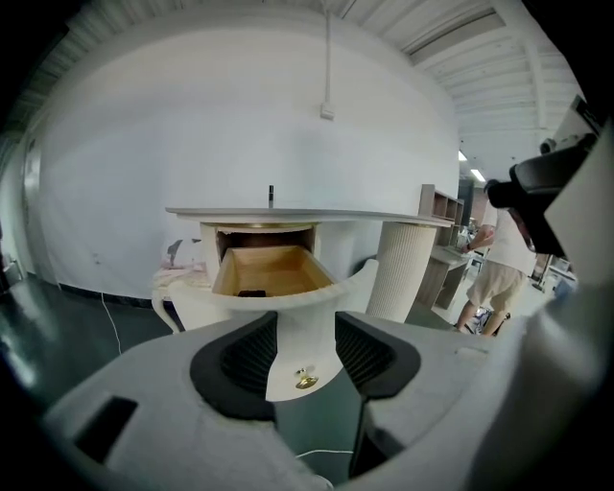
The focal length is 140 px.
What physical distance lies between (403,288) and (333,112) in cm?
108.0

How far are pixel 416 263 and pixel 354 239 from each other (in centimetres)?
45.4

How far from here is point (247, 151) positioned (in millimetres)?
653

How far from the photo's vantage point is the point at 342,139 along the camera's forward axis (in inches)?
30.69

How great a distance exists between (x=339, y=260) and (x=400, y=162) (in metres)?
0.93

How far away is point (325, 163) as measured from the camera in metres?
0.80

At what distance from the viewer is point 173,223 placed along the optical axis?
2.046 feet

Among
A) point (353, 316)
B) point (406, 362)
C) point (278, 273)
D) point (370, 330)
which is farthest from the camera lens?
point (278, 273)

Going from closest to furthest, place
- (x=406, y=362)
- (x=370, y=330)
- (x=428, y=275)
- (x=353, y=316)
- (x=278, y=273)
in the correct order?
(x=406, y=362) < (x=370, y=330) < (x=353, y=316) < (x=278, y=273) < (x=428, y=275)

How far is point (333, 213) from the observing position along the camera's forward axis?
0.28 metres

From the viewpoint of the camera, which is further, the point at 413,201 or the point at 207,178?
the point at 413,201

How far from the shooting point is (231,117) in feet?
1.86

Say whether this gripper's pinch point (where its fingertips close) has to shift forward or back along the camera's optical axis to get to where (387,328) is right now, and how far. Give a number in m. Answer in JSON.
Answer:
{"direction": "back", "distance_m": 0.035}

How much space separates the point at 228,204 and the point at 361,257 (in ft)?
3.15

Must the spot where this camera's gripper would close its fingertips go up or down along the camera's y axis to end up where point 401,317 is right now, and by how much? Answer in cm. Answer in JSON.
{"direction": "down", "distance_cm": 38.8}

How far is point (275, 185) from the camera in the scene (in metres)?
0.75

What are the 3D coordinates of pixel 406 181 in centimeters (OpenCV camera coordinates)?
(82.9, -52.4, 101.9)

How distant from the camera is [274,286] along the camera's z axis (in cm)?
37.0

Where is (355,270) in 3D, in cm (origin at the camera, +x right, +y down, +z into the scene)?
(37.8, 21.0, 109.2)

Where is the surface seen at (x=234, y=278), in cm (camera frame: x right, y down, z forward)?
(-17.9, 8.5, 33.0)

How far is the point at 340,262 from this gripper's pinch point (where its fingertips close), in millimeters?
942

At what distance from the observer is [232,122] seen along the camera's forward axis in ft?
1.90

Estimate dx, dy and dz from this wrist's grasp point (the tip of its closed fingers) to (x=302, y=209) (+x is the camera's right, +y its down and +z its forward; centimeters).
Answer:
(-1.6, -11.3, 13.4)

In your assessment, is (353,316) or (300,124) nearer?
(353,316)

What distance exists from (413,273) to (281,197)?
2.656 feet

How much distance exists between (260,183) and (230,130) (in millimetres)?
335

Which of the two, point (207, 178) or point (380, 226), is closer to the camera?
point (207, 178)
